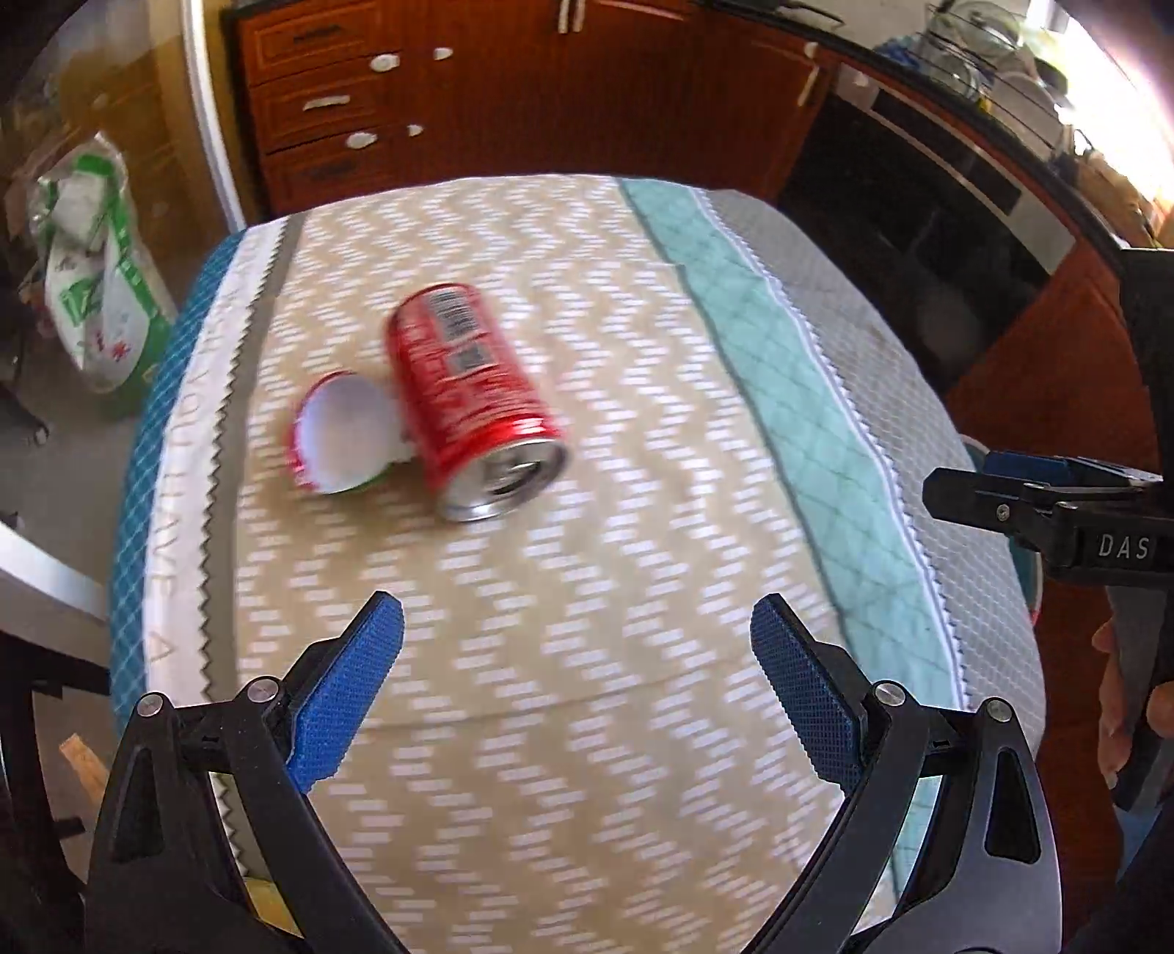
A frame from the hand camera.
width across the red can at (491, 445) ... 50 millimetres
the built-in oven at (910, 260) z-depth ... 586 millimetres
